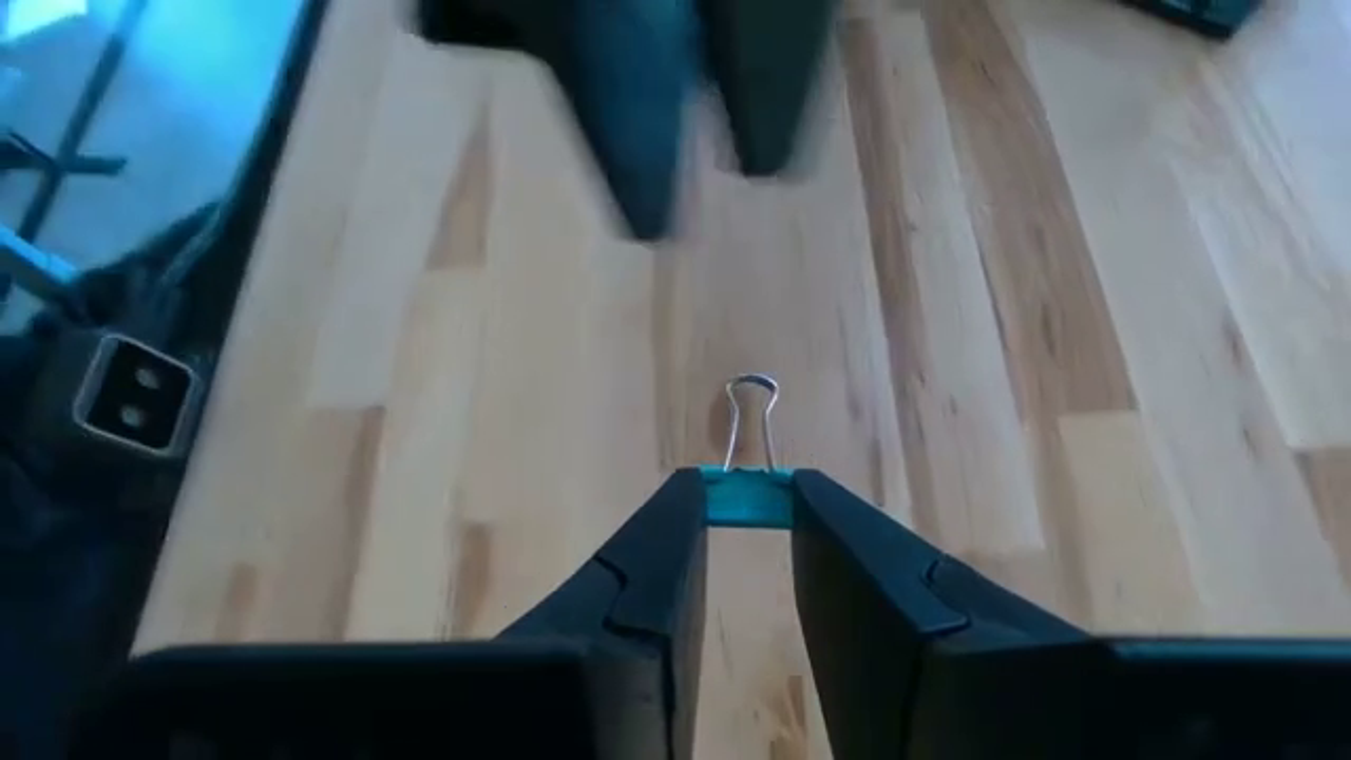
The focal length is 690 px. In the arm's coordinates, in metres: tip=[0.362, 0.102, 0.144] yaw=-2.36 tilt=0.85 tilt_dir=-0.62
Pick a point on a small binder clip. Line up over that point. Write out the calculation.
Small binder clip: pixel (744, 476)
Spot straight below the gripper: (753, 496)
Error right in the picture ≈ -0.001 m
Error up in the picture ≈ 0.002 m
Picture right, in the arm's axes = (cos(yaw), sin(yaw)) = (cos(-2.36), sin(-2.36)) = (-0.710, -0.704)
Picture up, in the arm's axes = (-sin(yaw), cos(yaw)) = (0.704, -0.710)
Move = error right * picture right + error up * picture up = -0.001 * (-0.710, -0.704) + 0.002 * (0.704, -0.710) = (0.002, -0.001) m
New position = tip + move = (0.362, 0.102) + (0.002, -0.001) = (0.364, 0.101) m
Length of the move = sqrt(0.002^2 + (-0.001)^2) = 0.002 m
Lined up to begin with (within 0.02 m)? 0.002 < 0.02, so yes
